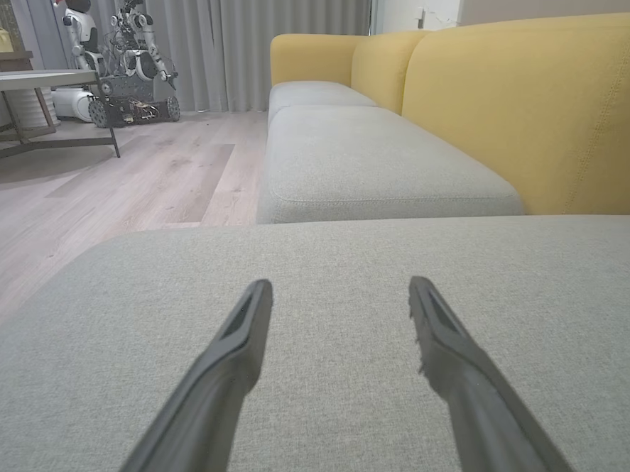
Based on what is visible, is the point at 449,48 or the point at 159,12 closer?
the point at 449,48

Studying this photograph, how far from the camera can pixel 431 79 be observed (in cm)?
130.3

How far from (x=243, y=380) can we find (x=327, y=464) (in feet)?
0.517

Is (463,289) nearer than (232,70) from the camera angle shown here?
Yes

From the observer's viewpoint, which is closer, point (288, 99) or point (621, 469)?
point (621, 469)

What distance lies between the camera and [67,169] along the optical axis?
6.357 feet

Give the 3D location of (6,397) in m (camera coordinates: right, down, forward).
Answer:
(-0.225, 0.117, 0.250)

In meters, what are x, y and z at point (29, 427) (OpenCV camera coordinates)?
(-0.190, 0.127, 0.226)

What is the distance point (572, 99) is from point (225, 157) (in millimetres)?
1841

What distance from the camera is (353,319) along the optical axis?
0.298m

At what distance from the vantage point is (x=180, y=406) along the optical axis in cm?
6.4

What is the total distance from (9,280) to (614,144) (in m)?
1.529

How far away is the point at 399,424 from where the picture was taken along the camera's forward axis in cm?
21.5

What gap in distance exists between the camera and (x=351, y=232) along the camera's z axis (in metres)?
0.463

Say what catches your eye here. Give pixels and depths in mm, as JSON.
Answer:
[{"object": "low table", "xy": [6, 79], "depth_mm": 1606}]

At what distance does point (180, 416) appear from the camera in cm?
6.2

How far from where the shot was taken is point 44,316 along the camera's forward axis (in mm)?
332

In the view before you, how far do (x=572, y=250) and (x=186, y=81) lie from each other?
3.781 m
